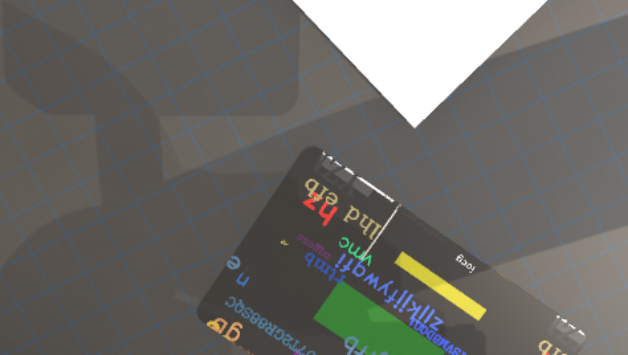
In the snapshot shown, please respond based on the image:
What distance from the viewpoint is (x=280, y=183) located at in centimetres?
20.6

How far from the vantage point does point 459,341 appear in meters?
0.20

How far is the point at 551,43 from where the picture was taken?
194 mm

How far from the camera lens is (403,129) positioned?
0.658 ft

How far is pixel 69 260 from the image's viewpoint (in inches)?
8.49

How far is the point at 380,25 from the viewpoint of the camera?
0.19 meters

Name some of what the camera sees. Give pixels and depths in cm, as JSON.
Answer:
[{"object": "card", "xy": [388, 322], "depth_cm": 20.5}]

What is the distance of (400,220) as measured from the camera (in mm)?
202
